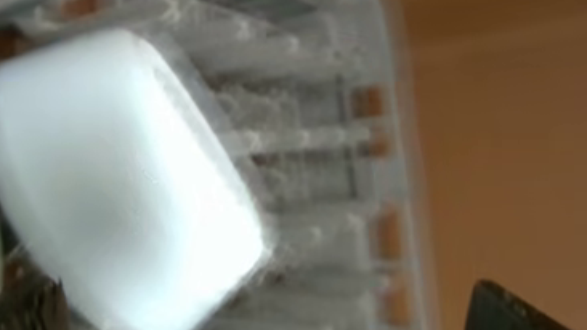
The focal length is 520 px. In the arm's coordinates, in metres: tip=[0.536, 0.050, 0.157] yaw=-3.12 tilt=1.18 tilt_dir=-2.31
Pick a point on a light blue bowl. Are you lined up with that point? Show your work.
Light blue bowl: pixel (124, 210)
Where the gripper would land if lowered straight down: (37, 294)
Gap right in the picture ~ 0.017 m
Gap up in the picture ~ 0.022 m
Picture right, in the arm's axes = (cos(yaw), sin(yaw)) = (cos(-3.12), sin(-3.12)) = (-1.000, -0.022)
Picture up, in the arm's axes = (-sin(yaw), cos(yaw)) = (0.022, -1.000)
Move = gap right * picture right + gap up * picture up = 0.017 * (-1.000, -0.022) + 0.022 * (0.022, -1.000) = (-0.017, -0.022) m
Target = tip + move = (0.536, 0.050) + (-0.017, -0.022) = (0.519, 0.028) m
Distance to move = sqrt((-0.017)**2 + (-0.022)**2) = 0.028 m
Lined up (within 0.02 m)? 0.028 >= 0.02, so no
